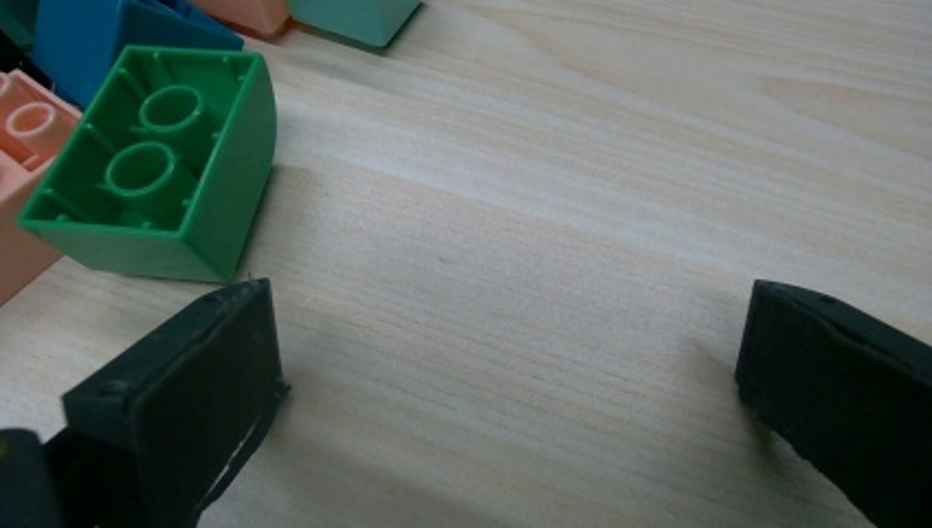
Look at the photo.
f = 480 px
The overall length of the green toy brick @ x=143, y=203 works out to 5.2 cm.
